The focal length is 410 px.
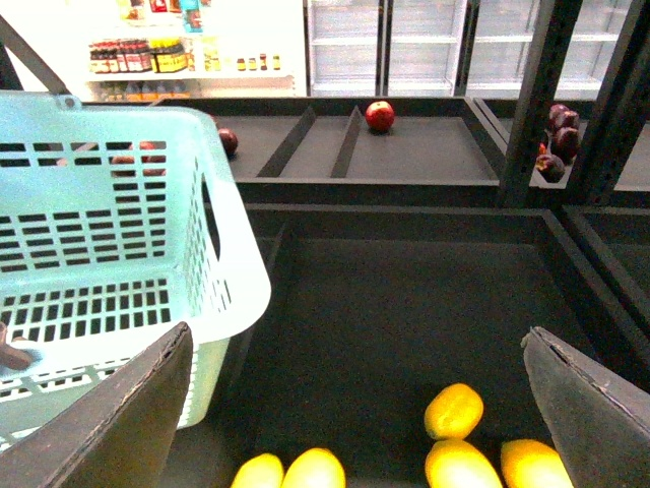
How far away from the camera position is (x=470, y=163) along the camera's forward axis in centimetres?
111.1

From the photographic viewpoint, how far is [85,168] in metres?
0.398

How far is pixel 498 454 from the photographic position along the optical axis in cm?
47.4

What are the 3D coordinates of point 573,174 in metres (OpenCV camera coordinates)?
(0.509, -0.153, 0.823)

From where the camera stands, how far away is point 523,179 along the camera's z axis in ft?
2.692

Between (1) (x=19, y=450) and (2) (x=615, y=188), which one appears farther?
(2) (x=615, y=188)

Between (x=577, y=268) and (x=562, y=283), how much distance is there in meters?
0.046

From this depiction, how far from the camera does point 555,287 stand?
0.742 metres

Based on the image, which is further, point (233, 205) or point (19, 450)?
point (233, 205)

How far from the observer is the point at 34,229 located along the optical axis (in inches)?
17.06

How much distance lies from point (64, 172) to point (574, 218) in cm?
84.5

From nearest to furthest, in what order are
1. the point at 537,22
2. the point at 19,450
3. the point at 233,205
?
the point at 19,450, the point at 233,205, the point at 537,22

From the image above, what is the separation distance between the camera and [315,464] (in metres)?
0.421

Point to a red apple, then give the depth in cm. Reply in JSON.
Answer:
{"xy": [381, 115], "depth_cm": 132.2}

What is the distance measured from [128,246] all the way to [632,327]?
0.690m

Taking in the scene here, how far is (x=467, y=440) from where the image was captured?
1.608ft

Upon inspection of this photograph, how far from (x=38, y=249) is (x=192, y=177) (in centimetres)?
18.9

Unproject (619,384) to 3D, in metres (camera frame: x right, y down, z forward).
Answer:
(0.056, 0.026, 0.076)
